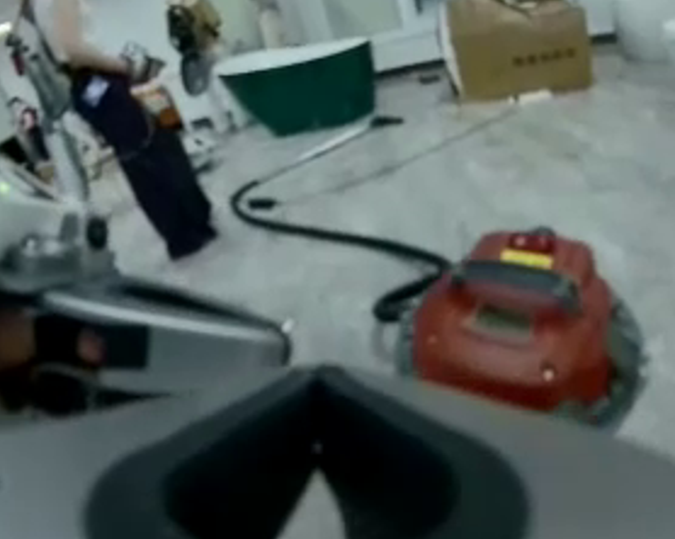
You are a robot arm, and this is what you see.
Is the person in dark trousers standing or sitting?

Standing up

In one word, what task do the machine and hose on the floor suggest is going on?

Vacuuming

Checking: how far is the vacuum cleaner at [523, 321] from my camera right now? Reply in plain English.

I'd estimate 1.2 feet.

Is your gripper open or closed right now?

Your gripper looks closed, with its fingertips meeting.

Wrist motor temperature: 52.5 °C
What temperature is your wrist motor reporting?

52.5 °C

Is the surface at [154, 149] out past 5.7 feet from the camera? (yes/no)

No

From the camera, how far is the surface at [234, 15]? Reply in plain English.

It's roughly 11.0 feet from the lens.

